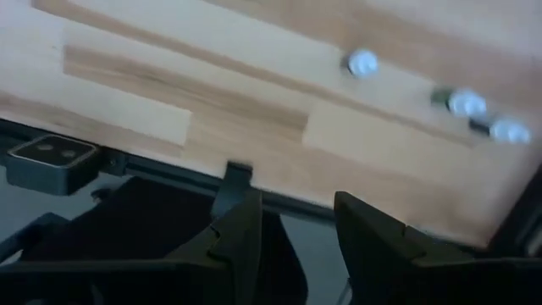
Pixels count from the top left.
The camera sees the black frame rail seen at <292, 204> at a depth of 273 millimetres.
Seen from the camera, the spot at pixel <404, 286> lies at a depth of 60 millimetres.
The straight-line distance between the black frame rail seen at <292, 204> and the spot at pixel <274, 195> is 20 millimetres.
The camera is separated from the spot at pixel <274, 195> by 271 millimetres.
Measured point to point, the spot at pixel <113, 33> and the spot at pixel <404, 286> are 263 millimetres apart.
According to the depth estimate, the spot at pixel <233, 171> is 254 millimetres from the camera.
